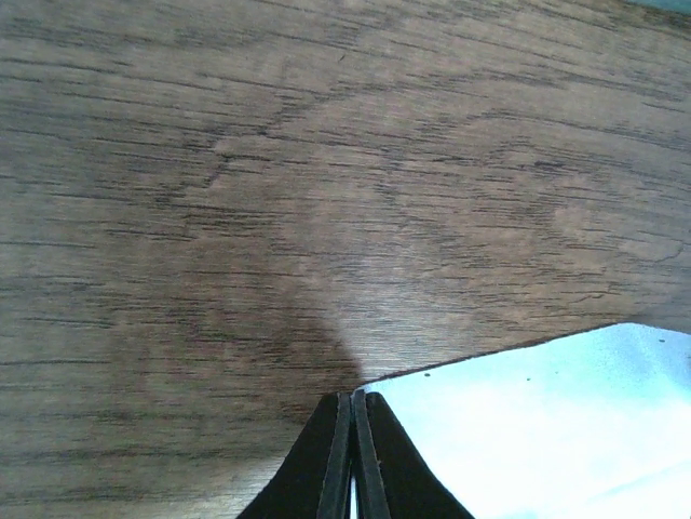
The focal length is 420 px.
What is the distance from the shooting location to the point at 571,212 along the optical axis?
105 millimetres

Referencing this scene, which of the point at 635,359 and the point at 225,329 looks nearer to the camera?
the point at 225,329

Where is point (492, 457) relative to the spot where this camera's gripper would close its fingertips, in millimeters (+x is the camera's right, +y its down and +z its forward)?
(38, 17, 17)

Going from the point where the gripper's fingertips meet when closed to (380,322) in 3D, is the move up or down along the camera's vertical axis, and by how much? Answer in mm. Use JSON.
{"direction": "up", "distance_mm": 21}

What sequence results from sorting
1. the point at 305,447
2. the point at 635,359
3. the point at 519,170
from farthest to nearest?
the point at 635,359 > the point at 519,170 > the point at 305,447

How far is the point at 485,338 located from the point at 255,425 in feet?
0.191

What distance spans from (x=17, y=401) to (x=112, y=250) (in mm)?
33

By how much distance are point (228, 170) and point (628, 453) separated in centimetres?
13.8

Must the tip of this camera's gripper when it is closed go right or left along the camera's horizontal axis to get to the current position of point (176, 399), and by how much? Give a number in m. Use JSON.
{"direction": "left", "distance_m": 0.036}

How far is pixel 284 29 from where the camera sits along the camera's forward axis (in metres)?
0.078

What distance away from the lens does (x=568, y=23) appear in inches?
3.72

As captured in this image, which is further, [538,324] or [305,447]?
[538,324]

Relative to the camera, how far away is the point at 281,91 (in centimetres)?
8.0

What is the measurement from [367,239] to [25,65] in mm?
67

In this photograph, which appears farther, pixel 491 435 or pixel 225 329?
pixel 491 435

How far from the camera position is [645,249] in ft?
0.377

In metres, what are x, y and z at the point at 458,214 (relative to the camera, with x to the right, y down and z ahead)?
(0.025, -0.011, 0.096)

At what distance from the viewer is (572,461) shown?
120mm

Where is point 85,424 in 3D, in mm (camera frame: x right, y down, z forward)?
(-51, 31, 82)

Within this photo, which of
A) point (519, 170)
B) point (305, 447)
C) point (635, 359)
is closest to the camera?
point (305, 447)

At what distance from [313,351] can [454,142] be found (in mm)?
55

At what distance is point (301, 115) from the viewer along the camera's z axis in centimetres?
8.2

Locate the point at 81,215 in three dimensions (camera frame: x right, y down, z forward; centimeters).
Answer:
(-4.8, -0.8, 7.4)

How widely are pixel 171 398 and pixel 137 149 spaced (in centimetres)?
4.9

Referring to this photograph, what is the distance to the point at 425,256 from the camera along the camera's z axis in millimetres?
96

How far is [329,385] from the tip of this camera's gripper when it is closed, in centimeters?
0.9

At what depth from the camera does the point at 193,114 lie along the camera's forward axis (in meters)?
0.076
